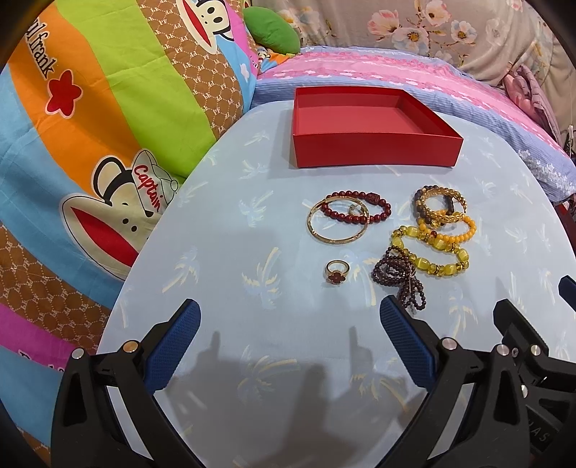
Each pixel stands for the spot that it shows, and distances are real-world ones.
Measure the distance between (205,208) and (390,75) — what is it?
0.671 meters

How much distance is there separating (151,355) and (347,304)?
0.475 feet

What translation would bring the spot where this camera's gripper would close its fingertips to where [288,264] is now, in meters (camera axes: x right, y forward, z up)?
(0.001, 0.068, 0.008)

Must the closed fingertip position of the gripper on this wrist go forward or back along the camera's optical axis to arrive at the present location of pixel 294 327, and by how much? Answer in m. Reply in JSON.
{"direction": "forward", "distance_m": 0.032}

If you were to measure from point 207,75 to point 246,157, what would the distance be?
0.687 ft

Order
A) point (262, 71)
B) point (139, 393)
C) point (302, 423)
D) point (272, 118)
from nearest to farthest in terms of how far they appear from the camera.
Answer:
1. point (139, 393)
2. point (302, 423)
3. point (272, 118)
4. point (262, 71)

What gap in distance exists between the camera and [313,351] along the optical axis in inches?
5.82

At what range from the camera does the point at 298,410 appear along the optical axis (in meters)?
0.120

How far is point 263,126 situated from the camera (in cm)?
38.4

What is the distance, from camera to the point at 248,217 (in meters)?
0.239

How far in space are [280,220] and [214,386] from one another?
17.0 cm

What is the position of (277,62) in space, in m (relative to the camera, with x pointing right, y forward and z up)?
(-0.039, 0.647, 0.642)

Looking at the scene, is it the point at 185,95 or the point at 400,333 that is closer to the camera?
the point at 400,333

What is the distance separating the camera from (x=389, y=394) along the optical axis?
4.58 inches

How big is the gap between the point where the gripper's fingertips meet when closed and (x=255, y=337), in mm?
60

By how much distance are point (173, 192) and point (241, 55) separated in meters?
0.407

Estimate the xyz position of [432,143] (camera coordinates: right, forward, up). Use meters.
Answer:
(0.188, 0.225, 0.118)

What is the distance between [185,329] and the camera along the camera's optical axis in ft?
0.305

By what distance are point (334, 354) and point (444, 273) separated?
4.84 inches

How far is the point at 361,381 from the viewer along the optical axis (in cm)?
12.7

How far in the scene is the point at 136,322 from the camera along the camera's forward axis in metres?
0.172

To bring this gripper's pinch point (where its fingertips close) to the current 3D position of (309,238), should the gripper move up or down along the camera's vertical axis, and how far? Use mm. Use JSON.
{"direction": "up", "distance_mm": 30}

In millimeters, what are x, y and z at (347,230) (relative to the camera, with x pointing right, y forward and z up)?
(59, 213, 4)

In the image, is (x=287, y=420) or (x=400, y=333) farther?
(x=287, y=420)

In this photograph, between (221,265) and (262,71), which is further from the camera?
(262,71)

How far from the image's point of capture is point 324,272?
0.617 ft

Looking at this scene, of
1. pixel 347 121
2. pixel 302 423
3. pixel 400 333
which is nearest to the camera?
pixel 400 333
